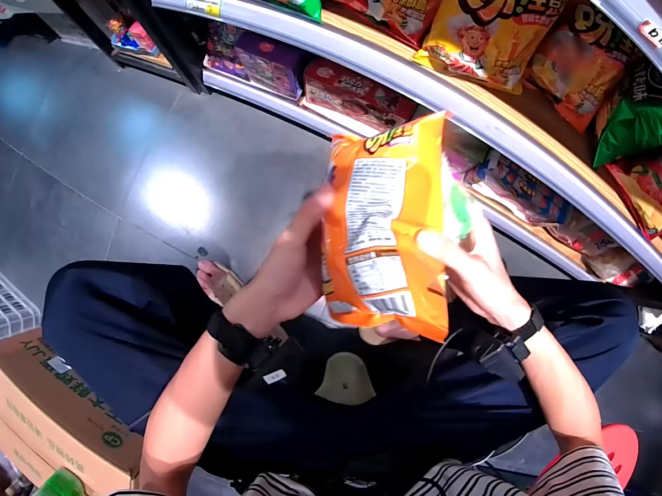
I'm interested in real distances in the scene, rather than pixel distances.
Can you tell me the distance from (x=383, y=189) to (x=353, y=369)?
0.588 meters

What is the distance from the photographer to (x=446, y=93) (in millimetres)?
369

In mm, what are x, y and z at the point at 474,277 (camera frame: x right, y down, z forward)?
(124, 25, 276)

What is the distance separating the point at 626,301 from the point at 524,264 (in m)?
0.532

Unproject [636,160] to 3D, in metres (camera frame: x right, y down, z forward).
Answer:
(0.407, -0.136, 0.313)

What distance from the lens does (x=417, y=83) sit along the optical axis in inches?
14.60

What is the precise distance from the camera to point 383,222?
0.869ft

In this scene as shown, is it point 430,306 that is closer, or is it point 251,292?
point 430,306

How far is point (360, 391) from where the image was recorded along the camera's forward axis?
0.642 m

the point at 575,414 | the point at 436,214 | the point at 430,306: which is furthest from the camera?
the point at 575,414

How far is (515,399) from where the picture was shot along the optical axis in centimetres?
38.3

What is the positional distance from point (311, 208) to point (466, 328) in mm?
352

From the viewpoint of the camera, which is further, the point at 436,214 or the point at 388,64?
the point at 388,64

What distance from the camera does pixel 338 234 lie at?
26.6 cm

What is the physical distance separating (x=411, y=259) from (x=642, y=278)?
77.9cm

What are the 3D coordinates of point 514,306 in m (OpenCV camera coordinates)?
(0.176, 0.056, 0.290)

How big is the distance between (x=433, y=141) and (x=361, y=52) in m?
0.208

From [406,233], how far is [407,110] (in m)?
0.365

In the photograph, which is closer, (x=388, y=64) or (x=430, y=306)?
(x=430, y=306)

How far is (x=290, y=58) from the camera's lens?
507mm

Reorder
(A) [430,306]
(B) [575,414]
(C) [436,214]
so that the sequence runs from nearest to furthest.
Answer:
1. (A) [430,306]
2. (C) [436,214]
3. (B) [575,414]

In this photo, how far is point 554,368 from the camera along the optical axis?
0.292 m

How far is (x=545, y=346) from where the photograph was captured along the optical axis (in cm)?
29.5
